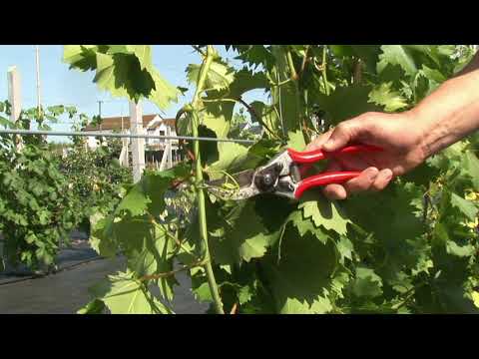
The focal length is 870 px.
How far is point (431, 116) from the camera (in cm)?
93.7
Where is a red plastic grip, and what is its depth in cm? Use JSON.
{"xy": [325, 155], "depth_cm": 95.0}
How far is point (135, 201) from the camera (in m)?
0.949
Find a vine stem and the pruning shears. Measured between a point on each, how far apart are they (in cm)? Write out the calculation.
Vine stem: pixel (200, 180), depth ≈ 95.3 cm
Pruning shears: pixel (287, 175), depth ≈ 93.6 cm
Offset across the image ≈ 9.6 cm
Depth offset = 95.3 - 93.6 = 1.7 cm
Distance = √(offset across the image² + depth offset²) = √(9.6² + 1.7²) = 9.7 cm
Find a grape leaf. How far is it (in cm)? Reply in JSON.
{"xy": [123, 71], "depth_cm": 95.8}
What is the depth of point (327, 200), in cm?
94.8
